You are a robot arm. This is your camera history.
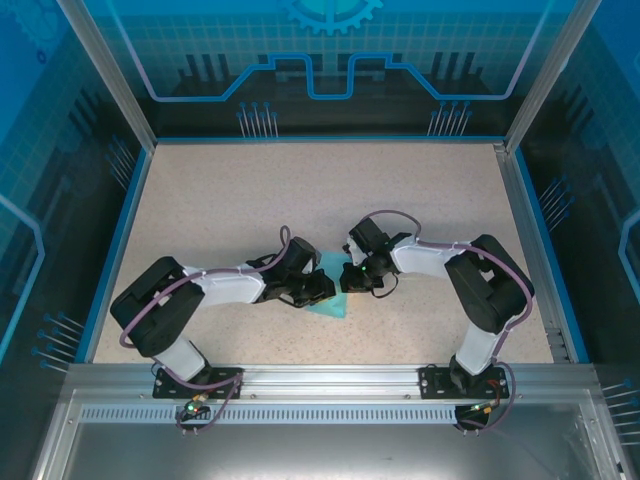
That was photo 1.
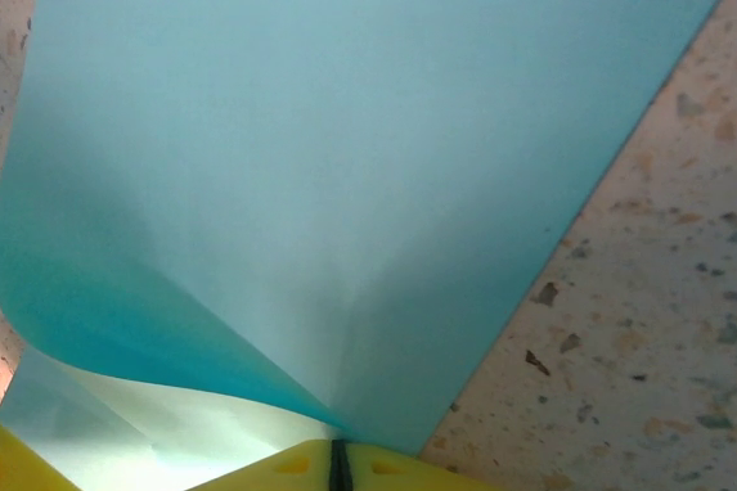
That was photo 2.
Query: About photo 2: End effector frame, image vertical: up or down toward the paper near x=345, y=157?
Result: Up.
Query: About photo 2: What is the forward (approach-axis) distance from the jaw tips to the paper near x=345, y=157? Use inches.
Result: Roughly 0.2 in.
